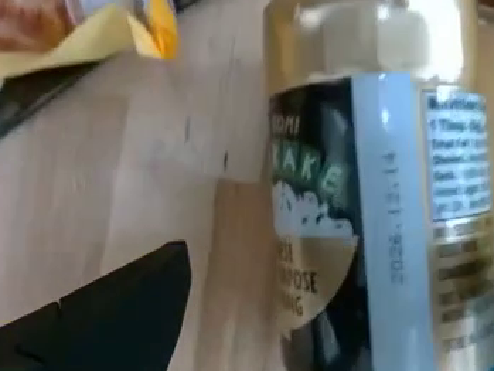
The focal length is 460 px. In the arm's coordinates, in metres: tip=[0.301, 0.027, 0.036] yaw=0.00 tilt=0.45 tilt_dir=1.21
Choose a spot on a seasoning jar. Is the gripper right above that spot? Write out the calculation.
Seasoning jar: at (384, 177)
Where the gripper would land: (360, 265)
Offset right in the image ≈ 0.002 m
Offset up in the image ≈ 0.020 m
Image right, in the arm's axes = (cos(yaw), sin(yaw)) = (cos(0.00), sin(0.00)) = (1.000, 0.000)
Image up, in the arm's axes = (-sin(yaw), cos(yaw)) = (0.000, 1.000)
Move = offset right * image right + offset up * image up = 0.002 * (1.000, 0.000) + 0.020 * (0.000, 1.000) = (0.002, 0.020) m
Goal = tip + move = (0.301, 0.027) + (0.002, 0.020) = (0.303, 0.047) m
Distance to move = sqrt(0.002^2 + 0.020^2) = 0.02010 m
Lined up (within 0.02 m)? 0.02010 >= 0.02, so no
